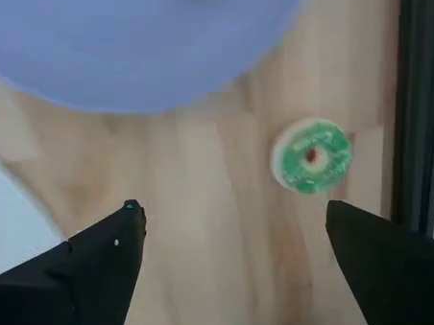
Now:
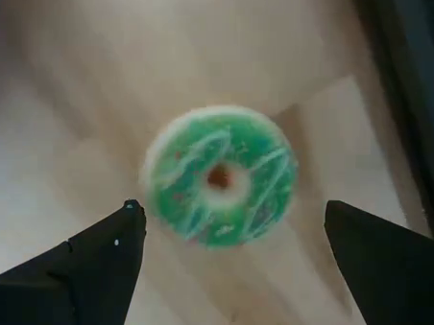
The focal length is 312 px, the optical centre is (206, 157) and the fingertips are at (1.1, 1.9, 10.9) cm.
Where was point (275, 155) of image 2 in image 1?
[345, 151]
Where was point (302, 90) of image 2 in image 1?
[359, 126]
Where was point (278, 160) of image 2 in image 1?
[347, 154]
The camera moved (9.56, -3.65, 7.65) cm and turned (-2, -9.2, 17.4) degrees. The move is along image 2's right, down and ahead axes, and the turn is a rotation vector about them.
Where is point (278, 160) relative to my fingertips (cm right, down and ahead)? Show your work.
Match in image 1: (347, 154)
Lens distortion: small
Without the rotation = (347, 154) rotated by (2, 9.2, -17.4) degrees = (402, 88)
Parallax in x = 402 - 278 = 124 px
Pixels from centre = 402 - 206 = 196 px
Depth = (focal length * move right - pixels from centre * move ahead) / parallax = (312 * 9.56 - 196 * 7.65) / 124 = (2982.72 - 1499.4) / 124 = 1483.32 / 124 = 12.0 cm
Right of the camera = (x - centre x) * depth / focal length = (278 - 206) * 12.0 / 312 = 2.8 cm
Down from the camera = (y - centre y) * depth / focal length = (160 - 157) * 12.0 / 312 = 0.1 cm
From the fingertips = (right, down, depth) - fingertips = (2.8, 0.1, 12.0) - (1.1, 1.9, 10.9) = (1.7, -1.8, 1.1) cm
If I closed now, would that point be between the fingertips? no
